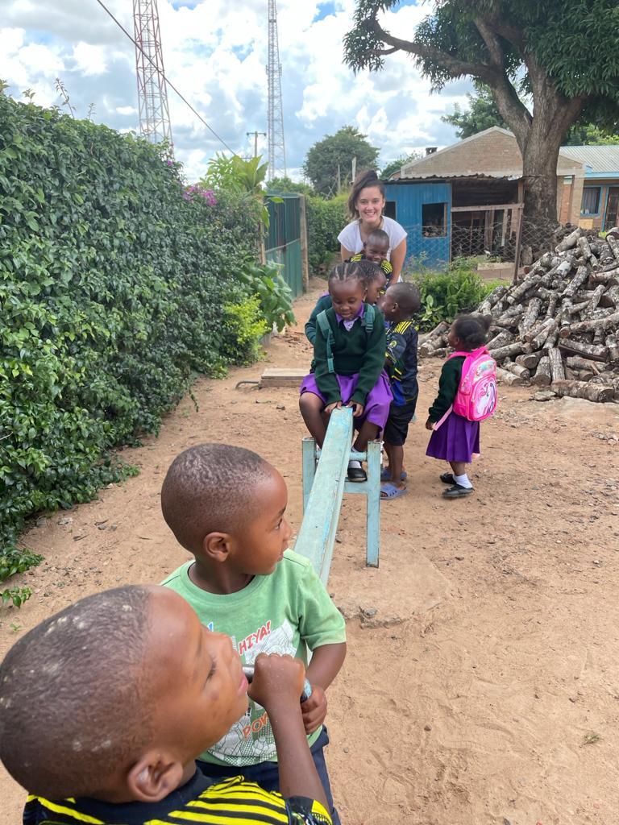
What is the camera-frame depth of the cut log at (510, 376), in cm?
756.2
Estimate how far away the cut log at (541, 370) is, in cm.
734.8
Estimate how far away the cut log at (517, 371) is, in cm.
768.0
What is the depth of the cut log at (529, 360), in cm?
766.8
